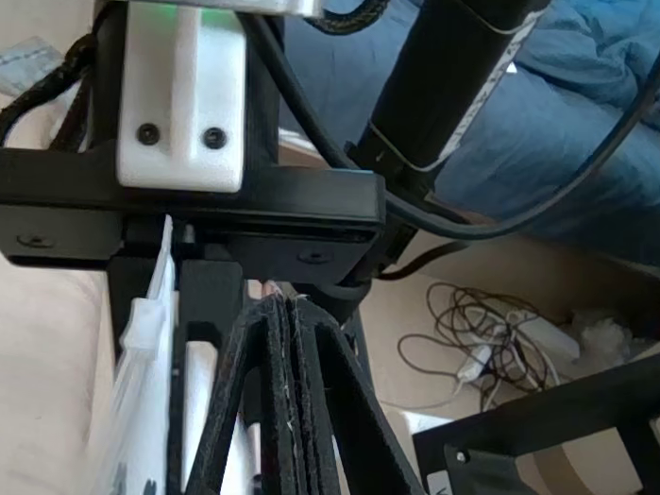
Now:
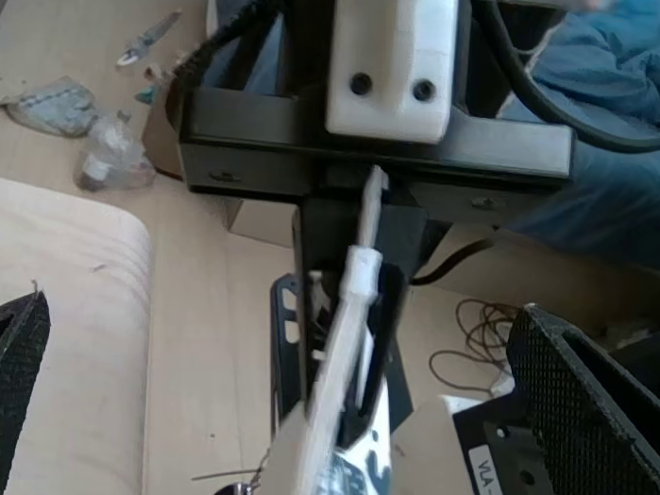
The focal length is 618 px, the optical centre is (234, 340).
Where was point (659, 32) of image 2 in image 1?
[640, 19]
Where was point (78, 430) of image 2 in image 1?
[13, 442]
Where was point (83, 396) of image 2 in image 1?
[20, 404]
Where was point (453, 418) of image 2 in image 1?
[413, 438]
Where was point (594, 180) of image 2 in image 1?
[567, 169]
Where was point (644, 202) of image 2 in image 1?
[616, 193]
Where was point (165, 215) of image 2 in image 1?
hidden
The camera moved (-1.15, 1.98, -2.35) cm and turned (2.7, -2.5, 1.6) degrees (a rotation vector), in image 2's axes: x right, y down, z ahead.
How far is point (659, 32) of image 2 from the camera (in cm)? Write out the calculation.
In image 1: (640, 19)
Lens distortion: small
Without the rotation = (640, 19) rotated by (-2.7, 2.5, -1.6) degrees = (661, 35)
Disparity in y = 35 - 32 = 3 px, too small to triangulate
Depth: about 200.6 cm
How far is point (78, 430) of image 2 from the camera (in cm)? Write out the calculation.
In image 1: (13, 442)
Lens distortion: small
Without the rotation = (13, 442) rotated by (-2.7, 2.5, -1.6) degrees = (44, 476)
Disparity in y = 476 - 430 = 46 px
Pixels from centre = 476 - 340 = 136 px
Depth = (focal length * move down - pixels from centre * move ahead) / disparity = (618 * 1.98 - 136 * (-2.35)) / 46 = (1223.64 - (-319.6)) / 46 = 1543.24 / 46 = 33.5 cm
